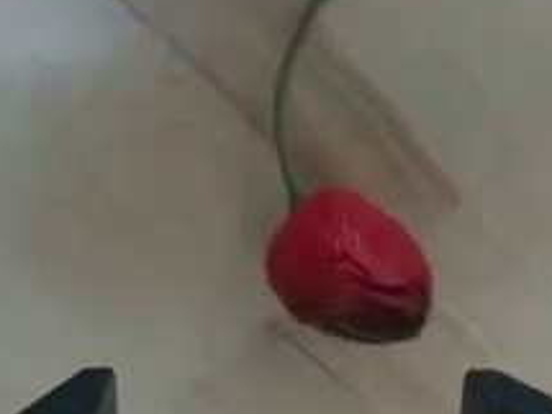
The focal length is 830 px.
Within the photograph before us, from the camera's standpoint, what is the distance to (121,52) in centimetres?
11.9

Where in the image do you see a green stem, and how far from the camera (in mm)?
(283,106), 123 mm

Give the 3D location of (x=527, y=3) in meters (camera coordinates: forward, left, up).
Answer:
(0.120, -0.035, 0.028)

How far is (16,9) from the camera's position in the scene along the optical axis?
11.7 cm

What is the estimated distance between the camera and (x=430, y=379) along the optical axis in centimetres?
13.7

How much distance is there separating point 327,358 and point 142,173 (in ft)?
0.14

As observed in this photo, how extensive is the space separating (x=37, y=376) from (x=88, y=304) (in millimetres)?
16

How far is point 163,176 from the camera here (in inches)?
4.91

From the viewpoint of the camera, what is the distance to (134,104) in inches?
4.78

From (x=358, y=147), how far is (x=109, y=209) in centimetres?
3.8

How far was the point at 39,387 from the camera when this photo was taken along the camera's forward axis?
0.13 metres

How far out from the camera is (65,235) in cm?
12.7

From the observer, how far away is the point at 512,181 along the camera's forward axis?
128mm

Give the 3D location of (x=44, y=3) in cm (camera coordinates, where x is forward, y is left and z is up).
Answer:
(11.7, 3.2, 2.8)
